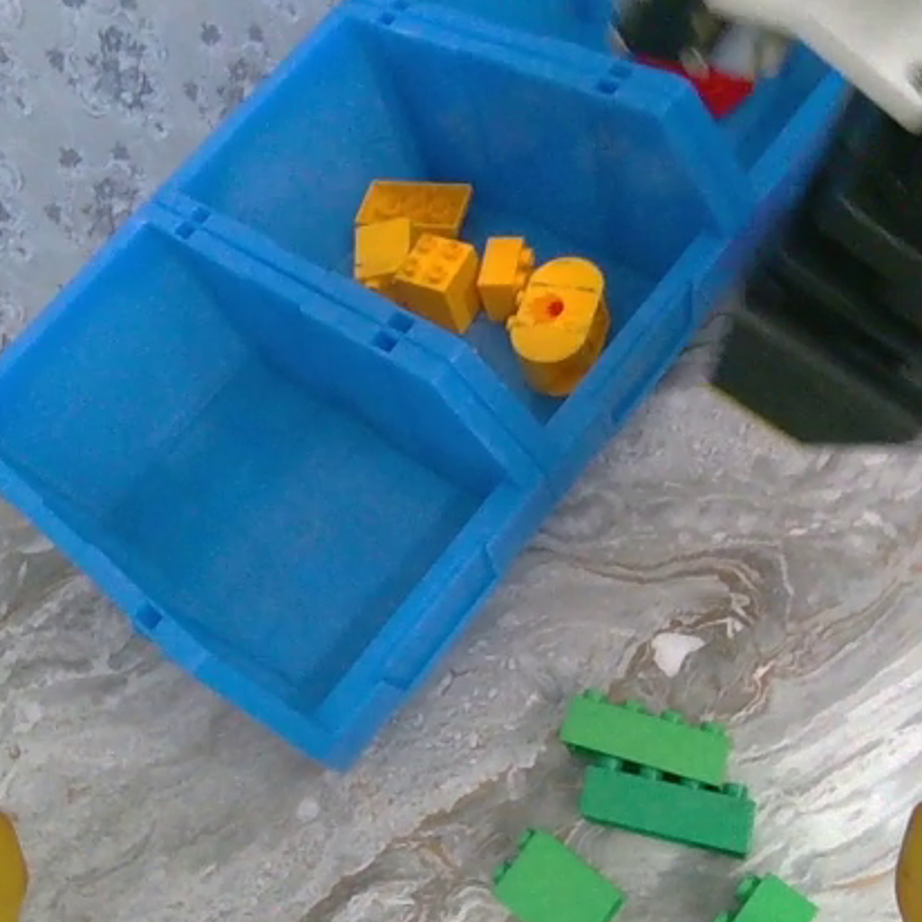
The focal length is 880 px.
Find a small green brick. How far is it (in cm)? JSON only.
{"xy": [692, 750], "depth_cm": 33.5}
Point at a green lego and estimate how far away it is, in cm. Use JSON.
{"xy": [558, 896], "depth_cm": 32.6}
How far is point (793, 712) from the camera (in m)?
0.360
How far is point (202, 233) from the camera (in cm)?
41.3
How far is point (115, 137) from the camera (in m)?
0.537
